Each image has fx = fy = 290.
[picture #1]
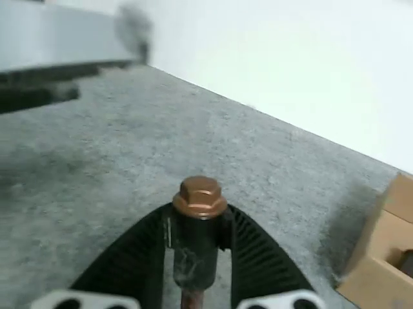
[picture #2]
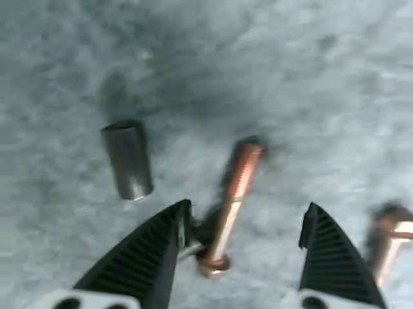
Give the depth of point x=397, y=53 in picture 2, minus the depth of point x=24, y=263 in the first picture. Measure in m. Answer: -0.084
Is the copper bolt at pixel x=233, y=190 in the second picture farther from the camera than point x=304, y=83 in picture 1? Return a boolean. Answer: False
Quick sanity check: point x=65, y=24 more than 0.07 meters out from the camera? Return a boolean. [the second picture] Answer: True
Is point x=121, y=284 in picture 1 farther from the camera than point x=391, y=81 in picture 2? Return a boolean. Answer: False
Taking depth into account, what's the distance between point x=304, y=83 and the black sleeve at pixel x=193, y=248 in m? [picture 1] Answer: 0.380
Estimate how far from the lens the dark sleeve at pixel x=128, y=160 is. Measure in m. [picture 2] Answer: 0.130
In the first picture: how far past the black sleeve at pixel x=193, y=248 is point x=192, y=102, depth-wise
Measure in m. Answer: 0.350
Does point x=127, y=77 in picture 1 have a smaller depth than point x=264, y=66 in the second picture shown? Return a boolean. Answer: False
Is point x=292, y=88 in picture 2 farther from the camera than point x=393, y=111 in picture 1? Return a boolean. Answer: False
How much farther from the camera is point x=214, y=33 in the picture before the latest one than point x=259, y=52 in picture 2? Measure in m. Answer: 0.344
